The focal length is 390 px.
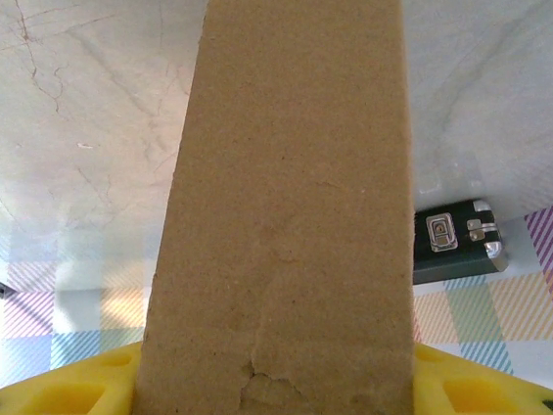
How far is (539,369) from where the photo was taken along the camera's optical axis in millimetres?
522

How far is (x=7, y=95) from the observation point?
6.99 inches

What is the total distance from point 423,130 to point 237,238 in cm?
22.3

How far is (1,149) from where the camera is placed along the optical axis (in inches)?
8.73

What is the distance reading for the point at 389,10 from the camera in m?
0.089

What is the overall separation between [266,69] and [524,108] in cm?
23.2

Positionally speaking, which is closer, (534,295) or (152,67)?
(152,67)

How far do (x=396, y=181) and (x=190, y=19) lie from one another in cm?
11.5

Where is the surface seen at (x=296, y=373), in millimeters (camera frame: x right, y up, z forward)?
(3, -30, 68)

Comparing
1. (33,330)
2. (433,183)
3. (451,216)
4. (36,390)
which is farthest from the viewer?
(33,330)

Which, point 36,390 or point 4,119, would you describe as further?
point 4,119

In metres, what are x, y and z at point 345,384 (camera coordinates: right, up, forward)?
(0.012, -0.031, 0.067)

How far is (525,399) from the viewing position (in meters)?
0.062

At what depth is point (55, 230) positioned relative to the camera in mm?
373

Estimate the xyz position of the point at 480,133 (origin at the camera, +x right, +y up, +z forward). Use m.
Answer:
(0.144, 0.052, 0.276)

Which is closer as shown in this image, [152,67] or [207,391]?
[207,391]

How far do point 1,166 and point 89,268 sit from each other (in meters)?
0.347

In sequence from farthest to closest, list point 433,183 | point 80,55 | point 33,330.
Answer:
point 33,330 → point 433,183 → point 80,55

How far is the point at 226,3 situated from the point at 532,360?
62.8 centimetres

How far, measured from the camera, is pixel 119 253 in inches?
19.24

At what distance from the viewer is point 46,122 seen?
203 mm

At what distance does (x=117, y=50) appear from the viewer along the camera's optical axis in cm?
16.0
